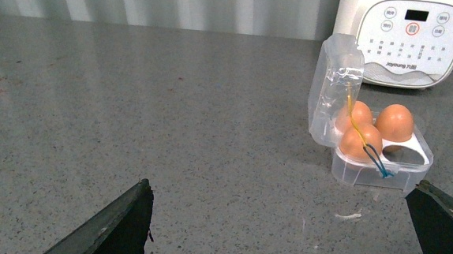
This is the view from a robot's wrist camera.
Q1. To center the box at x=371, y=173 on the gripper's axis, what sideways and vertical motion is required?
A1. Right by 11.4 centimetres, down by 13.6 centimetres.

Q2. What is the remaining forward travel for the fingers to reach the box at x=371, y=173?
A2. 17.8 centimetres.

